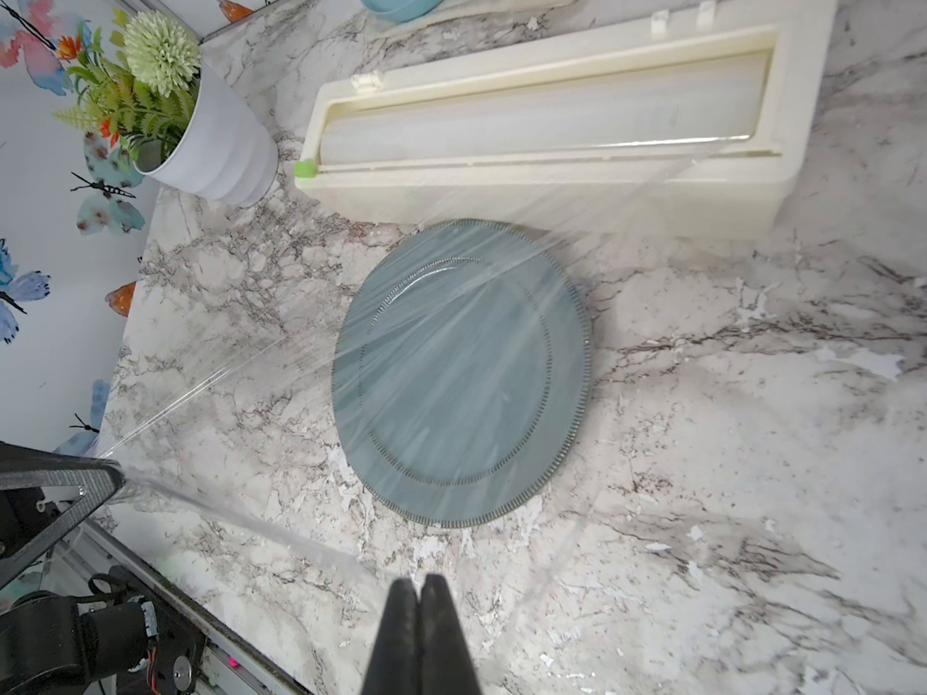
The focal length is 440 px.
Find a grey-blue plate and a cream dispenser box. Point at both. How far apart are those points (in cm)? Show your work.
Grey-blue plate: at (462, 442), depth ≈ 33.8 cm
Cream dispenser box: at (556, 124), depth ≈ 26.8 cm
Difference in the image plane ≈ 20.0 cm
Depth difference = 33.8 - 26.8 = 7.0 cm
Distance = sqrt(difference in the image plane^2 + depth difference^2) = sqrt(20.0^2 + 7.0^2) = 21.2 cm
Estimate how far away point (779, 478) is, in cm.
23.7
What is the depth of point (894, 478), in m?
0.21
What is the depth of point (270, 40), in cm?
59.3
